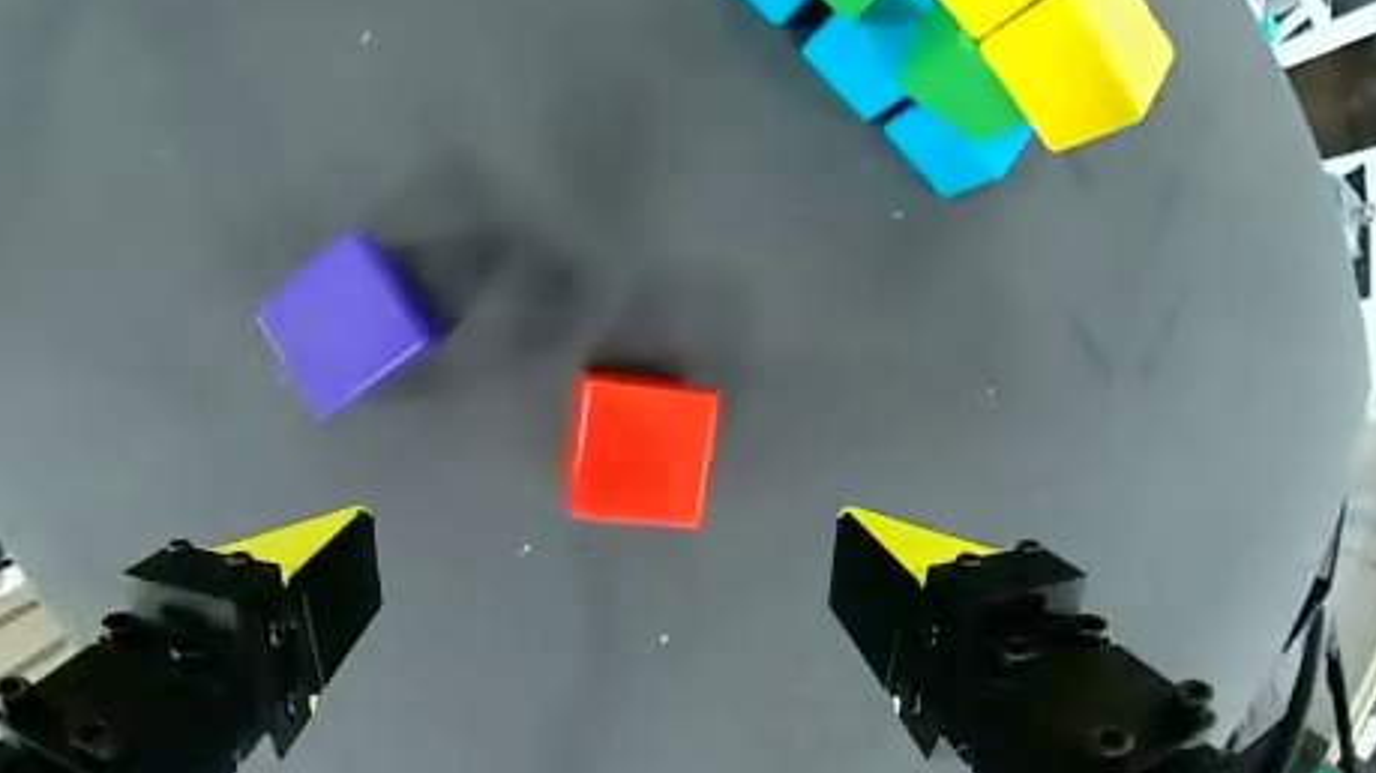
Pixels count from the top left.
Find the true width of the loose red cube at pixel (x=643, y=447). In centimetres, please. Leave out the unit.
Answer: 3
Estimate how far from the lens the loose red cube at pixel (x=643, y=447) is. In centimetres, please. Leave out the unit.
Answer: 13
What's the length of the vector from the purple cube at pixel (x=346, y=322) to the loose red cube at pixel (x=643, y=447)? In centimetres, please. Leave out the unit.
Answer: 7
